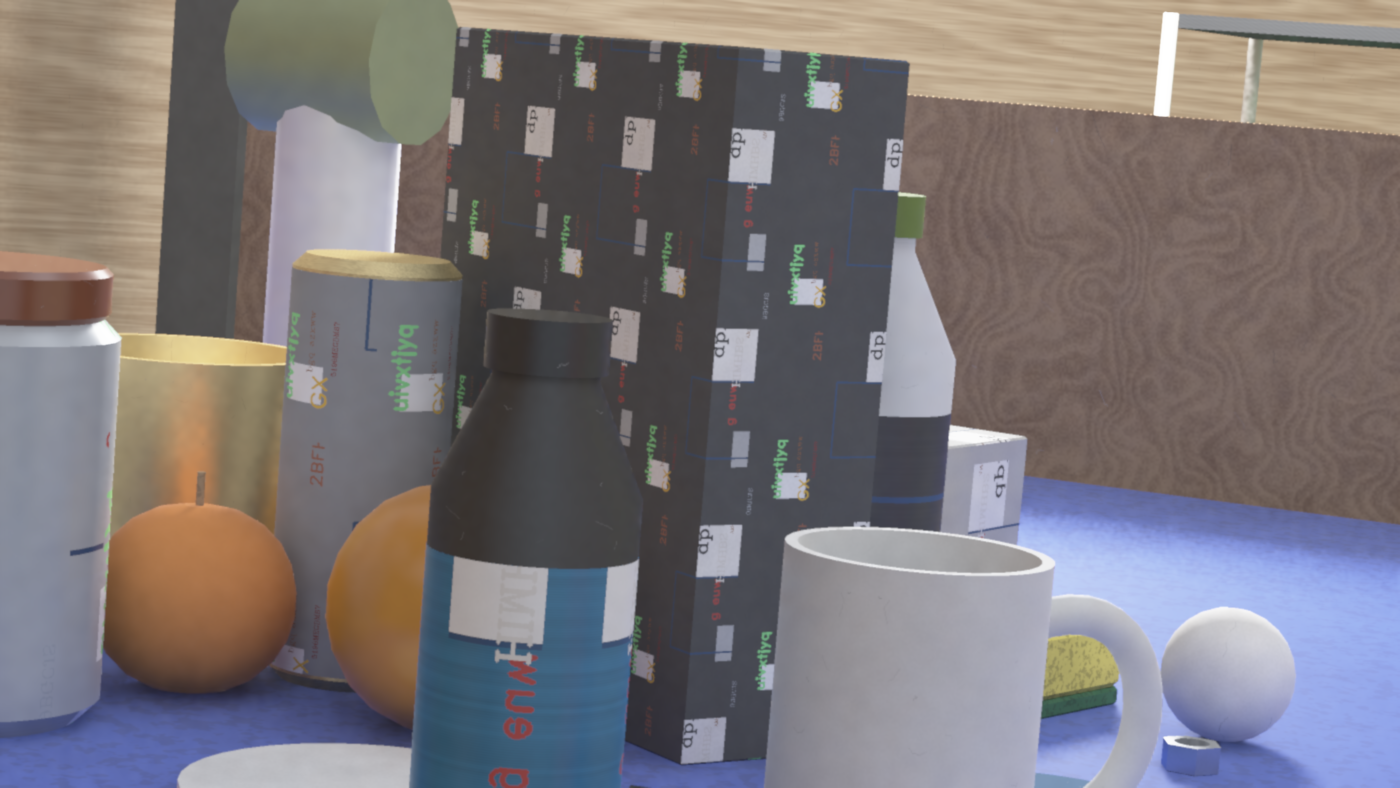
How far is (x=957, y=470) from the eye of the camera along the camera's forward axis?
1.079m

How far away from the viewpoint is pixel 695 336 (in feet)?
2.825

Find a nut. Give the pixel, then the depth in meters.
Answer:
(1190, 755), 0.907 meters

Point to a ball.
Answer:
(1227, 674)

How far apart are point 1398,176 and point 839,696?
0.872m

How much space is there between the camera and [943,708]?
0.700 m

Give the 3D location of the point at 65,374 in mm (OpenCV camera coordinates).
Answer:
(-175, -5, 826)

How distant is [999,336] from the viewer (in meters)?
1.583

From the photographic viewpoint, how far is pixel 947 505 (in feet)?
3.529

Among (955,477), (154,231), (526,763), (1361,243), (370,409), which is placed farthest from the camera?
(154,231)

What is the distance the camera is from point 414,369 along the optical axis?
91.8cm

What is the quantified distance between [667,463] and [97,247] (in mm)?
2980

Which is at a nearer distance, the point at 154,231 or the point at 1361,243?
the point at 1361,243

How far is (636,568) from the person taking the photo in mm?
714

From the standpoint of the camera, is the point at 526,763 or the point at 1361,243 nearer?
the point at 526,763

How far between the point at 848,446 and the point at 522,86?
16.1 centimetres

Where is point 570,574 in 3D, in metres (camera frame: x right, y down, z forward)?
(-0.030, 0.042, 0.695)

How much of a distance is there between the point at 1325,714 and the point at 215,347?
0.400m

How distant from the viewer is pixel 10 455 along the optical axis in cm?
81.9
